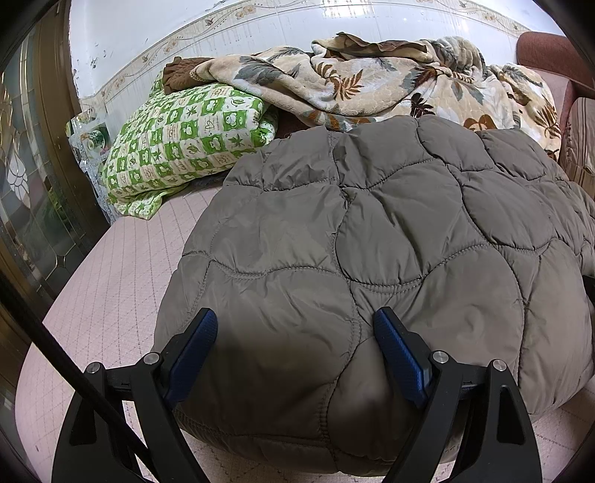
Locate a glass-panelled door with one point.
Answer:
[34,186]

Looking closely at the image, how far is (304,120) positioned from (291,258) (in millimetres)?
341

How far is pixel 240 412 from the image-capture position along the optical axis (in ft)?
0.290

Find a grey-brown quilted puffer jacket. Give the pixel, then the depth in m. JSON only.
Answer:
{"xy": [391, 230], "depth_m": 0.136}

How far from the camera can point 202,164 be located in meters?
0.406

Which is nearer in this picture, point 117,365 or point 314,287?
point 314,287

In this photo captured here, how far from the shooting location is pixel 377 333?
0.101 meters

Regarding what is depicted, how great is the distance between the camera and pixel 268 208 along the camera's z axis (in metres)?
0.179

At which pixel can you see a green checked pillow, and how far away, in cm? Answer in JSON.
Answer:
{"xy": [186, 134], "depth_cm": 35.8}

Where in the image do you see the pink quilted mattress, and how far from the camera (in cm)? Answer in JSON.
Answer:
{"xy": [112, 282], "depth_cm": 30.3}

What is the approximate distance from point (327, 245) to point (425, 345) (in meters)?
0.088

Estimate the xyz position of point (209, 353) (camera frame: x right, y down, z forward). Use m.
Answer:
(-0.046, 0.055, 0.106)

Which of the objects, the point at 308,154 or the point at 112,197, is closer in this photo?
the point at 308,154

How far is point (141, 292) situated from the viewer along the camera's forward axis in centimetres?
26.9

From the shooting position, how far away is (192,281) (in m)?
0.141

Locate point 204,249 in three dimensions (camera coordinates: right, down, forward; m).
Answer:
(-0.068, 0.001, 0.159)

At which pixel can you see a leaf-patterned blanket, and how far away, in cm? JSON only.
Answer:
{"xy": [372, 82], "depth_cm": 37.1}

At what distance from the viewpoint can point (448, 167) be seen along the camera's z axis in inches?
5.98

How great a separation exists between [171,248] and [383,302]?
1.127 feet

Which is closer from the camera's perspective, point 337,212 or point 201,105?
point 337,212

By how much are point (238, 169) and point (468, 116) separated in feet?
1.551

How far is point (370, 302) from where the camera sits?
117 millimetres
